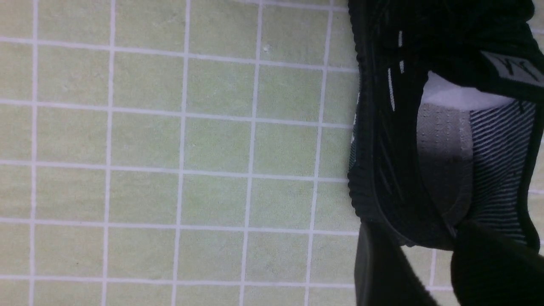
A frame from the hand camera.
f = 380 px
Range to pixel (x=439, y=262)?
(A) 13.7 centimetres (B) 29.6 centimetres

(B)

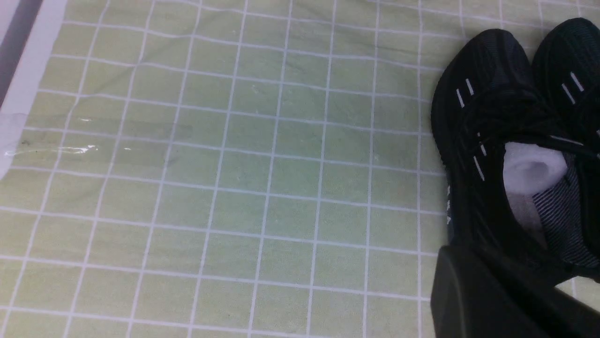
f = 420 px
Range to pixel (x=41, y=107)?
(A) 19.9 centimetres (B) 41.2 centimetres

(B)

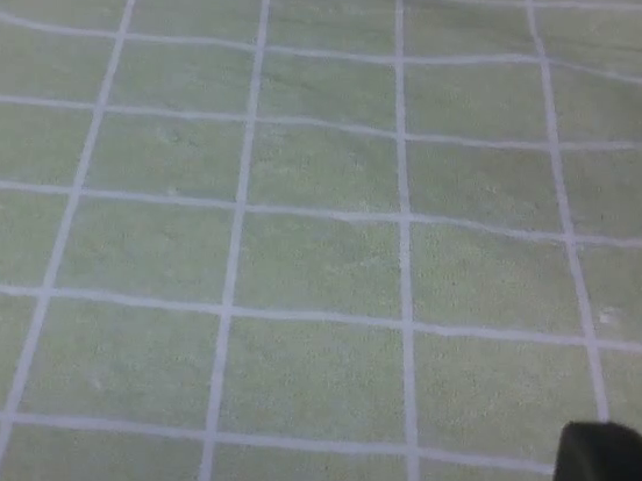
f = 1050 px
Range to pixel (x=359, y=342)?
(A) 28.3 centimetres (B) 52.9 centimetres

(A)

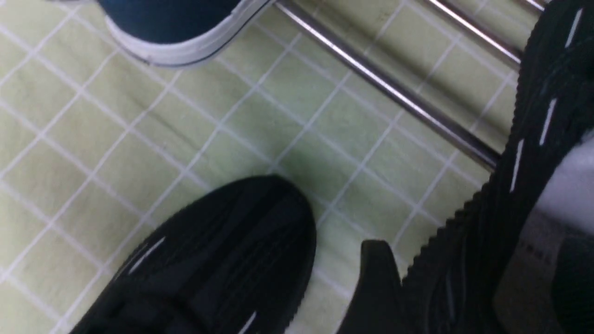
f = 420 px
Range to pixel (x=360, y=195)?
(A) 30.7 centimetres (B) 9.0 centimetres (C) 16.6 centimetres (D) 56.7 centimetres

(A)

